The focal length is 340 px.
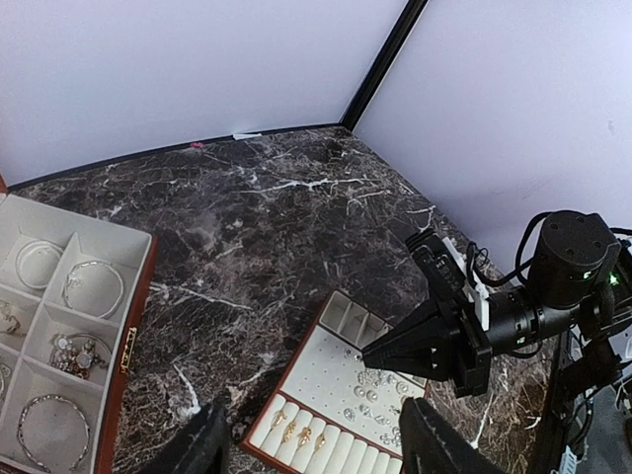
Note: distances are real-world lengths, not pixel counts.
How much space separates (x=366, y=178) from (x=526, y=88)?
0.404 metres

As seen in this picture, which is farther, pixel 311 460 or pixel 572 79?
pixel 572 79

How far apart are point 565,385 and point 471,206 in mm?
446

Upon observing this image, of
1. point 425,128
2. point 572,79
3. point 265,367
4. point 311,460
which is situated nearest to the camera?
point 311,460

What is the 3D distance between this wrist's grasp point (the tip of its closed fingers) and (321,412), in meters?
0.217

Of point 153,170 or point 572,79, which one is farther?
point 572,79

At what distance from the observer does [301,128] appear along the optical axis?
27.50 inches

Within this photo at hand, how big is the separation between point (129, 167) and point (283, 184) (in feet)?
0.782

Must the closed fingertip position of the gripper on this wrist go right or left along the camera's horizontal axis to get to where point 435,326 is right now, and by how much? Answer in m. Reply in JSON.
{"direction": "right", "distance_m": 0.102}

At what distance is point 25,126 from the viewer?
296mm

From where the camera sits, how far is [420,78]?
711 mm

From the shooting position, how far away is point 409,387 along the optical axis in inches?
13.16

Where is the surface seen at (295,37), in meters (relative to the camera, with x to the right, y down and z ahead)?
(-0.021, -0.350, 0.520)

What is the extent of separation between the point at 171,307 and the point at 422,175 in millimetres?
666

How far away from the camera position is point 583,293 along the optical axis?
201 mm

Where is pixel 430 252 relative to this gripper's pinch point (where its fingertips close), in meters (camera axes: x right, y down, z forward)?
(0.082, -0.044, 0.131)

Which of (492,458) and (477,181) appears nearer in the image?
(492,458)

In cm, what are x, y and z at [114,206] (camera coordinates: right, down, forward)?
(-23.6, -3.8, 36.7)

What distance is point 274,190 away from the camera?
0.514 m

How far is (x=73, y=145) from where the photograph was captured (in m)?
0.372

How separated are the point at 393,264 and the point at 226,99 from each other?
38.3 cm

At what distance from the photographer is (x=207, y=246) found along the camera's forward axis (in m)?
0.390

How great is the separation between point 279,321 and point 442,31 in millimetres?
709

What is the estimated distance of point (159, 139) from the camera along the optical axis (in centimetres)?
48.5

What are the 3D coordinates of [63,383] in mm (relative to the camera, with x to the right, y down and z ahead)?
(-202, 120, 212)

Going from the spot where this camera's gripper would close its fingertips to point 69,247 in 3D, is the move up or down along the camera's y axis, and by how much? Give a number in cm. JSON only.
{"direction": "up", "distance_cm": 4.5}

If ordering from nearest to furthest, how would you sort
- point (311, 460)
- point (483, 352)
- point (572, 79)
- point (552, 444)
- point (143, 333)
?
point (483, 352) < point (311, 460) < point (143, 333) < point (552, 444) < point (572, 79)
